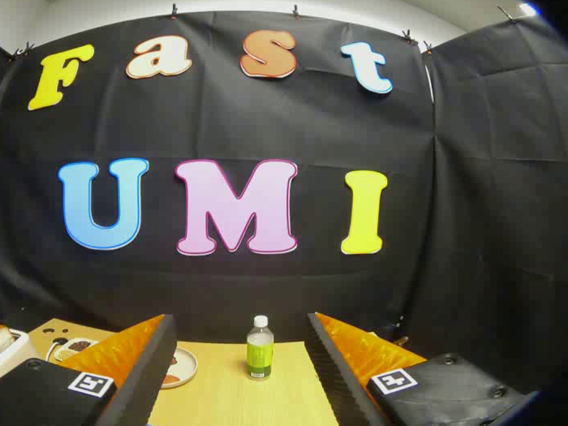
Operator: Depth-wise, the wooden table seen at (225,410) or the surface at (434,254): which comes first?
Robot: The wooden table seen at (225,410).
Operator: Please identify which of the green label seen at (260,349) and the surface at (158,81) is nearest the camera.
Robot: The green label seen at (260,349).
Operator: Given 0.4 metres, is the surface at (290,174) nearer the camera than that? Write 1 for yes and 0 for no.
Robot: 0
Operator: Please tell me the depth of the surface at (131,281) as seen from the camera. I need it in meters.
Robot: 0.715 metres.
Operator: Depth reading at the surface at (260,254) (meters)?
Robot: 0.795 metres.
Operator: camera to the surface at (144,162) distance pls
I need it in meters.
Robot: 0.721 metres.
